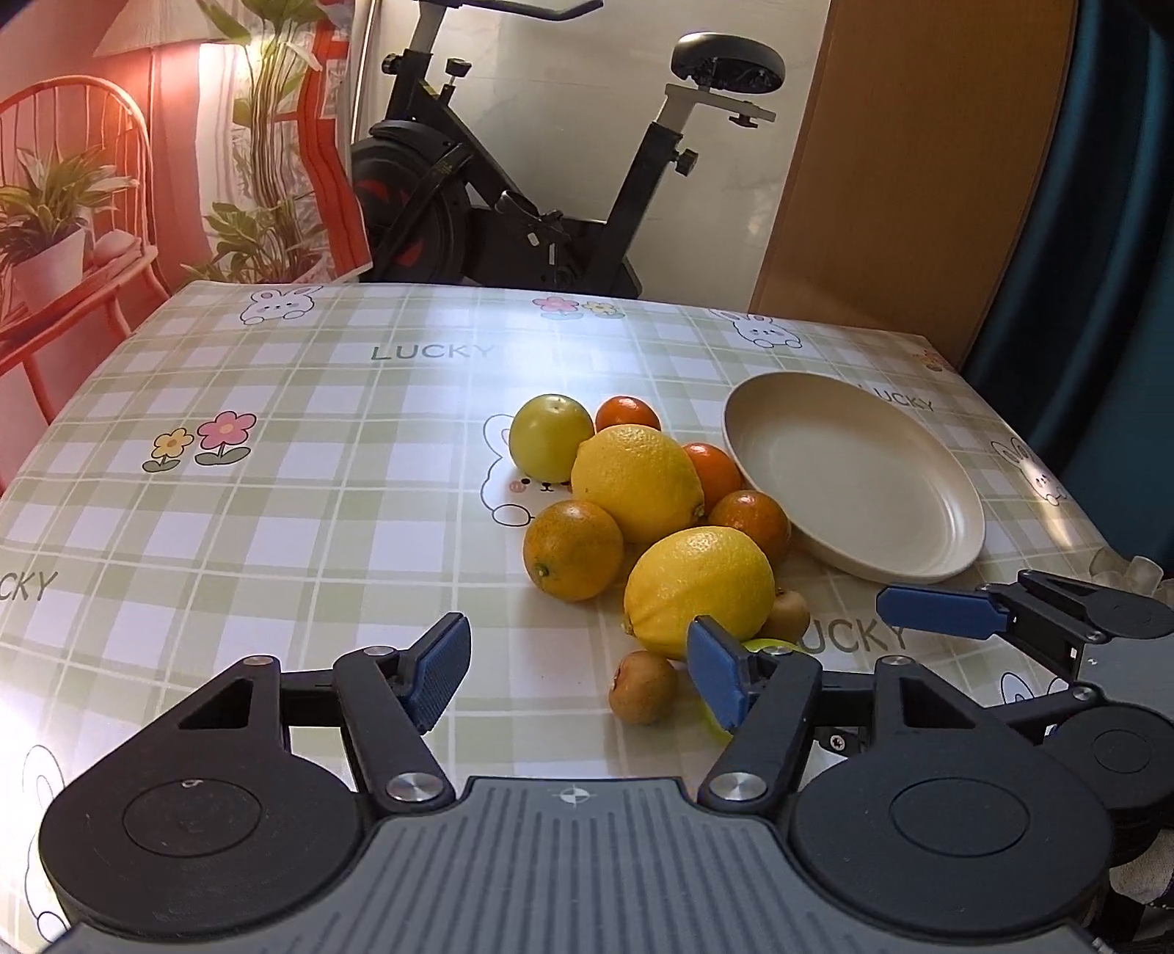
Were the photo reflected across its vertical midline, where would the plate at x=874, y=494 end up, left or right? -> left
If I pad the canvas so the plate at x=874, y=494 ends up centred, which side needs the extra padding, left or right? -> right
